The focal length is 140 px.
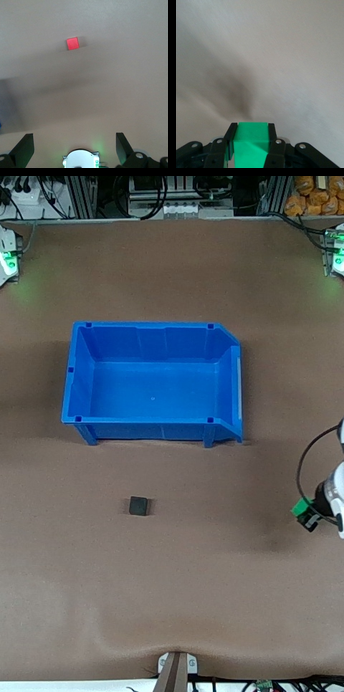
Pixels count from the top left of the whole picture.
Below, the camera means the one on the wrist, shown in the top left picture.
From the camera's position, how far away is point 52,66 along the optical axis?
532 mm

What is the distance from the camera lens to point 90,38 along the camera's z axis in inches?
19.36

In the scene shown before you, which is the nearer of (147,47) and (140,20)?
(140,20)

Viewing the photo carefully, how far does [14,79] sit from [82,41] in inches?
12.03

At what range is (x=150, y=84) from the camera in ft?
1.811

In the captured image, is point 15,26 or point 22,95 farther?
point 22,95

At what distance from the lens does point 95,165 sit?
68.6 centimetres

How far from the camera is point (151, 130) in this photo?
64.1cm

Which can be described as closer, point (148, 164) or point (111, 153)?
point (148, 164)

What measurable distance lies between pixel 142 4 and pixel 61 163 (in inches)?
31.47

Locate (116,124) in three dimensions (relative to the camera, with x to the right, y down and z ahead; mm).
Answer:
(148, 182, 630)

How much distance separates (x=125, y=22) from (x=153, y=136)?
1.719 ft

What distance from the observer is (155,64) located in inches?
20.53

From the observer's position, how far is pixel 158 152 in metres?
0.694

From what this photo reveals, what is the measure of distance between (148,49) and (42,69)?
0.397 metres

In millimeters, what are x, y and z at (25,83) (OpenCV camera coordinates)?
(-235, -1, 561)

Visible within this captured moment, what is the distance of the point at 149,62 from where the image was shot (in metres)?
0.519
